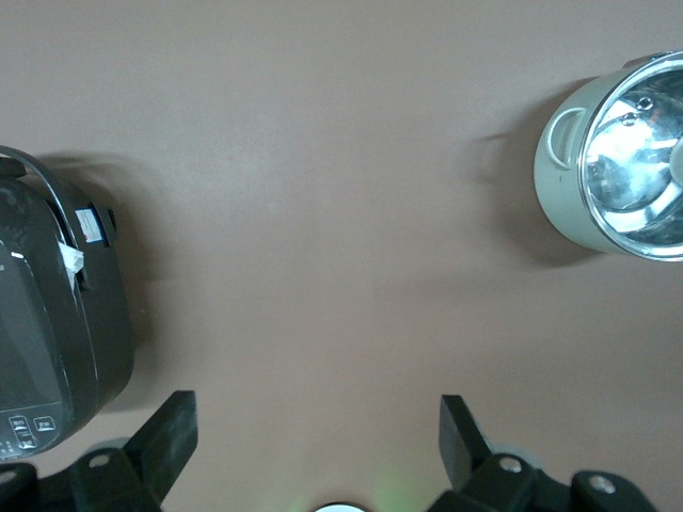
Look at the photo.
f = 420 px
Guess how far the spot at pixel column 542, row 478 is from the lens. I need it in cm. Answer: 10.5 centimeters
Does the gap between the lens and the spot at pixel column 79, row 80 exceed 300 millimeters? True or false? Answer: True
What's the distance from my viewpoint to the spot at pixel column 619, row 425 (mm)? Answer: 684 millimeters
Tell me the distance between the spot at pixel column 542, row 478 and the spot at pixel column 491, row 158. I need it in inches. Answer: 22.5 inches
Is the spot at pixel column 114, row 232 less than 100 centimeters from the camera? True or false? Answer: True
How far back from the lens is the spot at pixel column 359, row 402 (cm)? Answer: 67.7 centimeters
